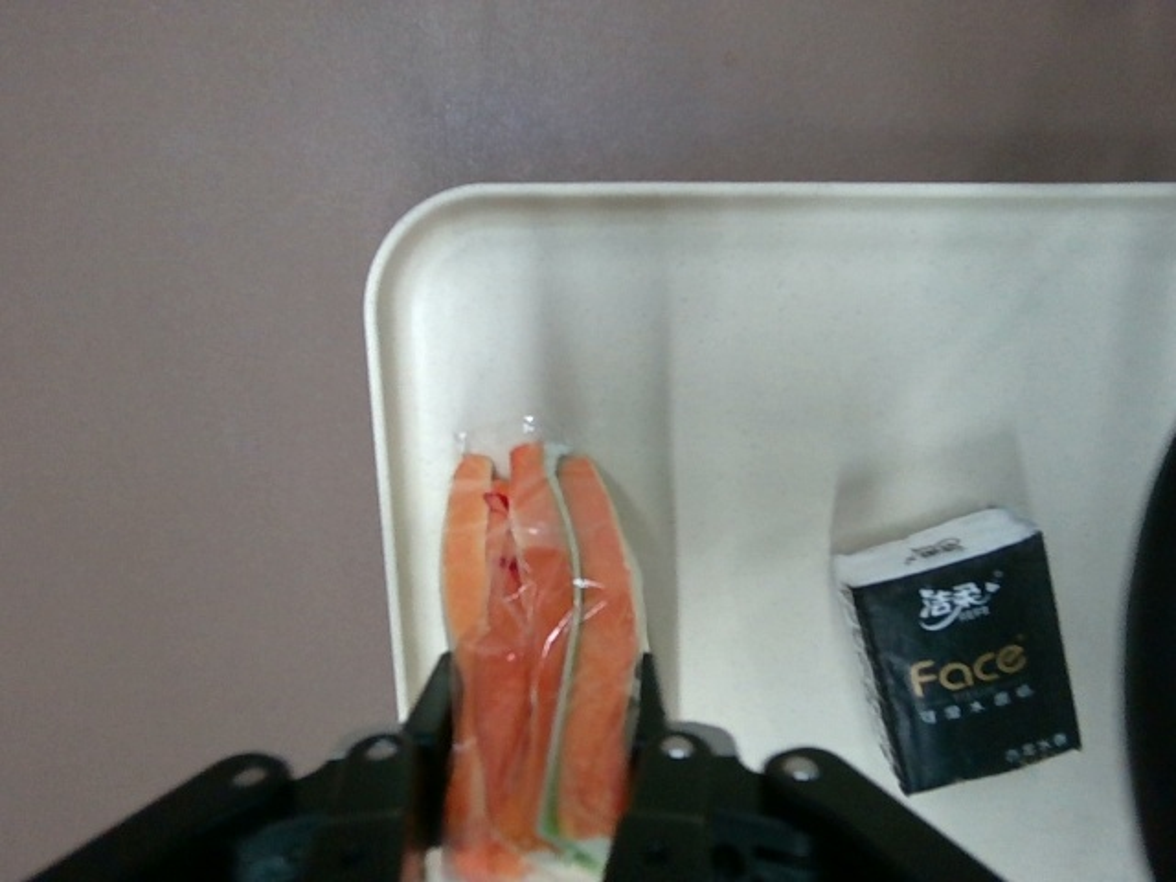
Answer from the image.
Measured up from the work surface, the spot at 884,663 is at 3.0 cm.
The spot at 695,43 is 0.0 cm above the work surface.
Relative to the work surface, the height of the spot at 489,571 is 6.4 cm.
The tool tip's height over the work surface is 6.7 cm.
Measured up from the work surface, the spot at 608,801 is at 10.5 cm.
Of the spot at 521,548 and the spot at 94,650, the spot at 521,548 is higher.
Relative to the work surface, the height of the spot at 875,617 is 2.9 cm.
